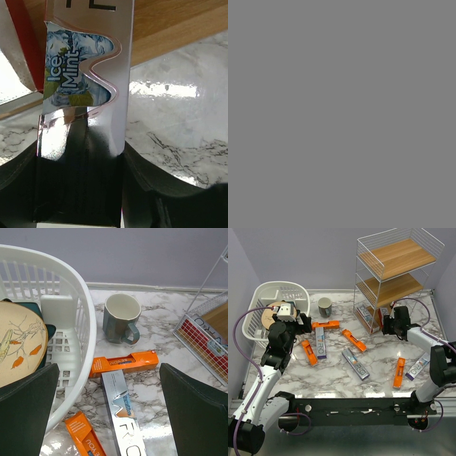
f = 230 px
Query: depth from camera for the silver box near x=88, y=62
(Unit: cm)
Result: Approximately 11.2 cm.
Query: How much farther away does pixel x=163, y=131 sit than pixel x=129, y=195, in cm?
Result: About 12.2 cm further away.
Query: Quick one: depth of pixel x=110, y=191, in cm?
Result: It's about 10.9 cm away.
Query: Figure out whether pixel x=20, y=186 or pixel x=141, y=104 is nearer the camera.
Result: I'd say pixel x=20, y=186.
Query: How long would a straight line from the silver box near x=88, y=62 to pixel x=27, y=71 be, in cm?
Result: Best guess: 5.9 cm.
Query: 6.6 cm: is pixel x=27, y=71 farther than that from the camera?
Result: Yes.
